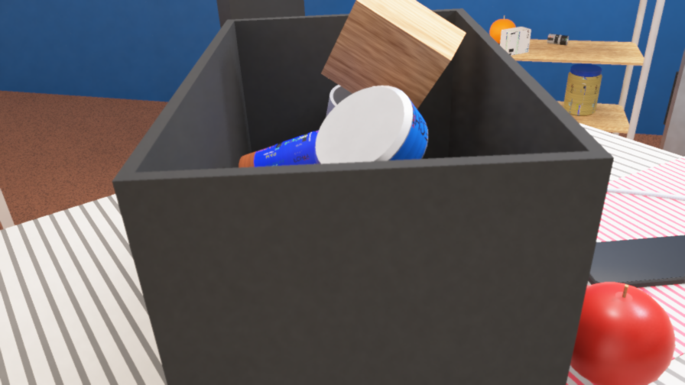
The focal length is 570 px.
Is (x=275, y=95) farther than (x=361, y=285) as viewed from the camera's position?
Yes

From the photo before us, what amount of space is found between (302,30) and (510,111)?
0.917ft

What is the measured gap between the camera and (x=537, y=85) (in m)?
0.40

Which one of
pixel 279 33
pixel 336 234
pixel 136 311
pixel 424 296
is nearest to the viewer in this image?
pixel 336 234

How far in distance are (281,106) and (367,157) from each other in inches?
11.39

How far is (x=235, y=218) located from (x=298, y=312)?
2.91 inches

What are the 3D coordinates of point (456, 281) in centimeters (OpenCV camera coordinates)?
(6.7, 5.2, 33.0)

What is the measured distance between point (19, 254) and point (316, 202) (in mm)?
481

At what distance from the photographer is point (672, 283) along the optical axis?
53.4 cm

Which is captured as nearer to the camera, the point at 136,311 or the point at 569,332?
the point at 569,332

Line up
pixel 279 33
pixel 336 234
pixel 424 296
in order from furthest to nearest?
1. pixel 279 33
2. pixel 424 296
3. pixel 336 234

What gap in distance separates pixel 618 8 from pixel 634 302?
2.49m

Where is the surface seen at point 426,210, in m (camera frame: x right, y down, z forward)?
(0.046, 0.010, 0.306)

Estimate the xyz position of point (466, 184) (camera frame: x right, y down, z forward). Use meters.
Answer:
(0.065, -0.004, 0.299)

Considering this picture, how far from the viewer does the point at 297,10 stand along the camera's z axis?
2171 mm

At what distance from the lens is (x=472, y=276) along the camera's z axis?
328mm

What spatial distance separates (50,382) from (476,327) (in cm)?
35.1

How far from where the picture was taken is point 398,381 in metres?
0.37

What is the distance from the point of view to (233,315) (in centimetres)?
33.9

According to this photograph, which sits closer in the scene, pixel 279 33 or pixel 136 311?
pixel 136 311

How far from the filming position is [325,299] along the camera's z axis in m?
0.33

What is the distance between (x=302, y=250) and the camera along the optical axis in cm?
31.7

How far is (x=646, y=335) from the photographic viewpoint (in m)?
0.39
